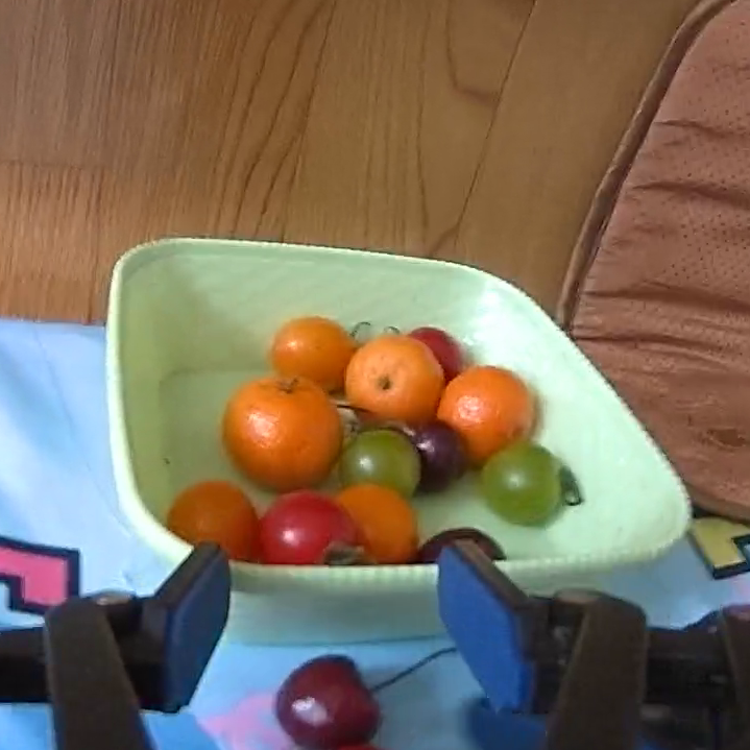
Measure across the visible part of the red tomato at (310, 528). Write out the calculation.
True size: about 2.6 cm
Opposite edges: (260, 528), (356, 528)
Size in the image = 356 - 260 = 96 px
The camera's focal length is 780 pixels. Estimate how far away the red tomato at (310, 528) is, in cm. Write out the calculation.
Distance = focal length * true size / size in the image = 780 * 2.6 / 96 = 21.1 cm
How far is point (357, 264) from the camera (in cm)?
32.5
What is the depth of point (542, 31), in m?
0.33
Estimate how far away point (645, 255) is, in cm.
39.7
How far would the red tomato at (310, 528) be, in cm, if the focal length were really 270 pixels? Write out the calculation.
Distance = focal length * true size / size in the image = 270 * 2.6 / 96 = 7.3 cm
